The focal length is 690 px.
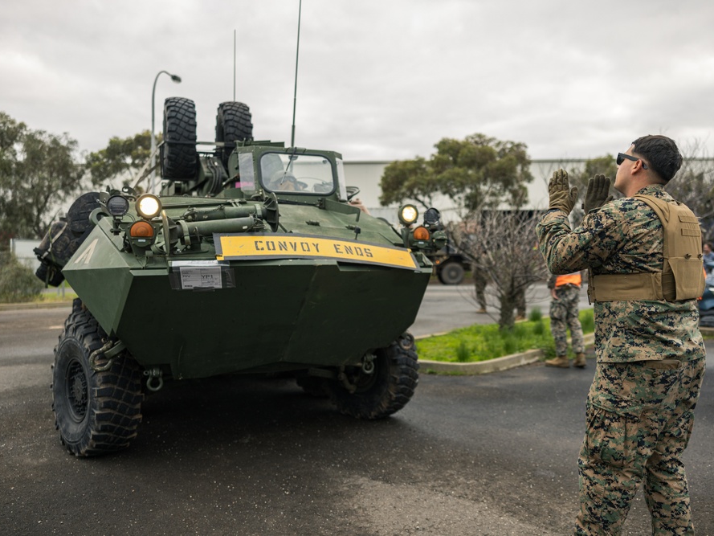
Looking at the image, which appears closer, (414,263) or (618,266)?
(618,266)

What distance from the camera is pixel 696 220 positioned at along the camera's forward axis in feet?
10.3

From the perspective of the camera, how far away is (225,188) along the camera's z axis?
6.40m

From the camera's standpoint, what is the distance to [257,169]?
6048 mm

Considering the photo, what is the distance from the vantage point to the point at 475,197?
3148 centimetres

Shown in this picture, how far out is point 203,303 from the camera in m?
4.38

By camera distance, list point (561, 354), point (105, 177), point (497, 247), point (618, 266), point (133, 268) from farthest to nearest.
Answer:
point (105, 177), point (497, 247), point (561, 354), point (133, 268), point (618, 266)

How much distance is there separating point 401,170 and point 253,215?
29546 millimetres

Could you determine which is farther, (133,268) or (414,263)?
(414,263)

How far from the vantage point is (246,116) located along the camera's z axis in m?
7.51

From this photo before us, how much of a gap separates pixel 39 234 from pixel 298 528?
3118 cm

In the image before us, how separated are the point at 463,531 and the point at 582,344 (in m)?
5.51

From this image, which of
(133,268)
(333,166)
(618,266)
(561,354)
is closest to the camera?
(618,266)

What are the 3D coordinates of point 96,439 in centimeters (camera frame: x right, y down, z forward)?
(-180, 119, 480)

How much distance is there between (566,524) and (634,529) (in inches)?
13.7

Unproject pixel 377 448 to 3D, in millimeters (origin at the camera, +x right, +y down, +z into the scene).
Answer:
(159, 1370, 5237)

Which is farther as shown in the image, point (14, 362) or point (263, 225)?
point (14, 362)

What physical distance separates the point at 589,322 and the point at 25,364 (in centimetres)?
845

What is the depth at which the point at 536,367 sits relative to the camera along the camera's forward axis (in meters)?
8.84

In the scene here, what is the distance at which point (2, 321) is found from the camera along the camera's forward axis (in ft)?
47.1

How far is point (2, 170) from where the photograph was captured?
99.1 ft

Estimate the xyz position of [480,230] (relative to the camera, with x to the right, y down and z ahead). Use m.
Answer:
(1.99, -0.61, 11.09)

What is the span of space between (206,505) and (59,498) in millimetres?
911
